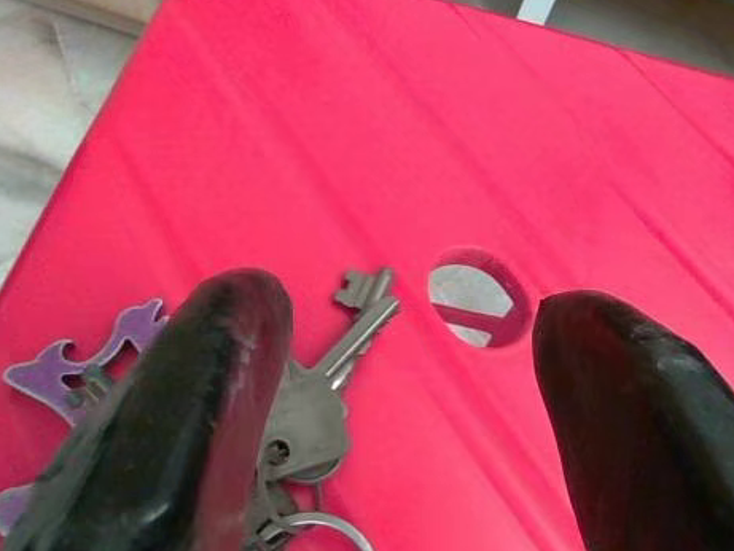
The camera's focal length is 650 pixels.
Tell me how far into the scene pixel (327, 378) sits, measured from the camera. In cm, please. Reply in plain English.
16.6 centimetres from the camera.
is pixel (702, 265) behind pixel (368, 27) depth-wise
nope
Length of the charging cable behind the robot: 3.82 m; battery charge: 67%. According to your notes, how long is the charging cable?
3.82 m
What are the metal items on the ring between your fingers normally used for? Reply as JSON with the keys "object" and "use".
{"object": "keys", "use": "opening and closing locks"}
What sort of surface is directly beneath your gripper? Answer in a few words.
A pinkish-red surface with a hole
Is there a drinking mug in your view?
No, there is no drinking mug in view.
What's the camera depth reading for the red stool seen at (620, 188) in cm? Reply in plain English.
Depth: 21.9 centimetres.
